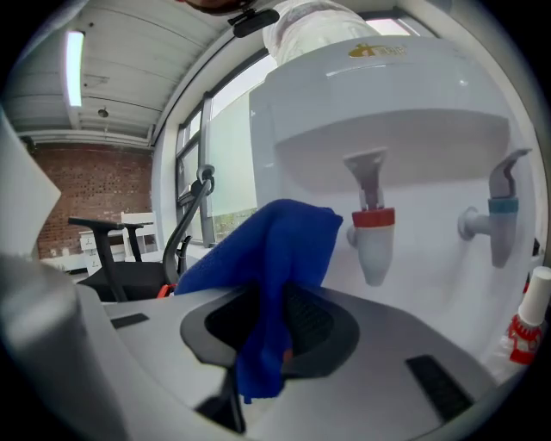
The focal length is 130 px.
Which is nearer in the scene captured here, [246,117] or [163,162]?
[246,117]

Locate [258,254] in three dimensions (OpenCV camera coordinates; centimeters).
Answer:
(-1.2, 2.8, 9.7)

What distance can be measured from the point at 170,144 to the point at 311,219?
280.0 centimetres

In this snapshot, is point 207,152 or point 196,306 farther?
point 207,152

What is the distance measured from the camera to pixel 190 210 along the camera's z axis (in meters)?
0.554

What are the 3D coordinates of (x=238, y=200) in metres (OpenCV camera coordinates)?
(-0.341, -0.164, 1.187)

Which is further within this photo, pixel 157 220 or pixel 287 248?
pixel 157 220

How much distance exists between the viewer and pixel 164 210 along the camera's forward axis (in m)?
1.715

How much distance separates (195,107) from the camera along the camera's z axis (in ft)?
5.087

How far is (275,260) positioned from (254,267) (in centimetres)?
1.7

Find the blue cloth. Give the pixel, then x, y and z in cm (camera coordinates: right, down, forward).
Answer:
[276, 276], at (0.2, 4.5, 9.4)

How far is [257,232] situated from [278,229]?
0.016 metres

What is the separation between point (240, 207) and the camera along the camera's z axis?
1176 mm

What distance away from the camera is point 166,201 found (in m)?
1.741

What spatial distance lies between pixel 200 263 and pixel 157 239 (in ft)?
5.423

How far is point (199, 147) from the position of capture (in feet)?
4.440

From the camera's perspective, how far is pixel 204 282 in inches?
3.22

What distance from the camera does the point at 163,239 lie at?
5.464 ft
